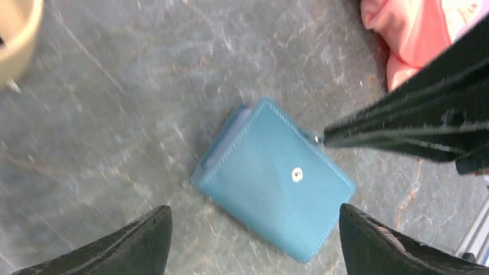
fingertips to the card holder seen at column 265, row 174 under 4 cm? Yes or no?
no
